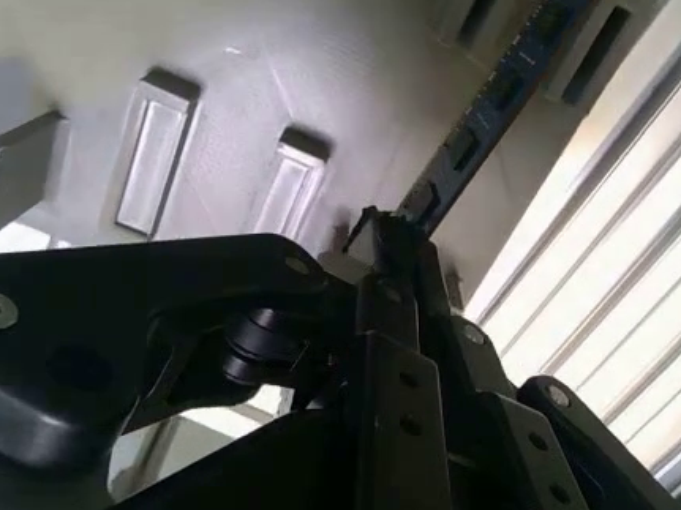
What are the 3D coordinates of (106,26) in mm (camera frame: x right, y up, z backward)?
(-73, 72, -202)

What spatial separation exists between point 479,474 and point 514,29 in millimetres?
141

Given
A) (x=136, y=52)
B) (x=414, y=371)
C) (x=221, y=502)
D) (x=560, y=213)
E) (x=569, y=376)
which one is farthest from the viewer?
(x=569, y=376)

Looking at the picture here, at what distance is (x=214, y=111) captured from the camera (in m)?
0.212

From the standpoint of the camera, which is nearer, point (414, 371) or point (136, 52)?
point (414, 371)

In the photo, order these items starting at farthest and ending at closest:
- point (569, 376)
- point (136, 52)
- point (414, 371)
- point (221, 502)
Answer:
point (569, 376) > point (136, 52) > point (414, 371) > point (221, 502)

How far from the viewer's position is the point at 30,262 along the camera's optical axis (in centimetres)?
8.3

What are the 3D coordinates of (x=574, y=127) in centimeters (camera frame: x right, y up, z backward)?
(7.8, 4.3, -20.7)

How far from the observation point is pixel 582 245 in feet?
0.768

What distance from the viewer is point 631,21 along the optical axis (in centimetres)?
17.1

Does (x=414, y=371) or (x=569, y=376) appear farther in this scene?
(x=569, y=376)

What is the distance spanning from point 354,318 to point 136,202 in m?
0.139

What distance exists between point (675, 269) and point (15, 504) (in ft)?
0.782

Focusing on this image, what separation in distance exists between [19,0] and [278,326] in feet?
0.525

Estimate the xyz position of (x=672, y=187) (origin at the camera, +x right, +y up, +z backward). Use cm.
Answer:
(12.1, 2.5, -22.1)

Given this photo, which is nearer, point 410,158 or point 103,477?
point 103,477

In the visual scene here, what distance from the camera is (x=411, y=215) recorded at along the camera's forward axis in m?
0.162

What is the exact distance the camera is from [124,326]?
8.1 cm

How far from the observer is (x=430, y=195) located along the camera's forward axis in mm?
158

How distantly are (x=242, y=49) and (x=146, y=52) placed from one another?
3.1 cm

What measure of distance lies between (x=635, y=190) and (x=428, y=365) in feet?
0.535

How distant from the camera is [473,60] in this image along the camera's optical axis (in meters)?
0.197

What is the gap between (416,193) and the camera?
0.166m
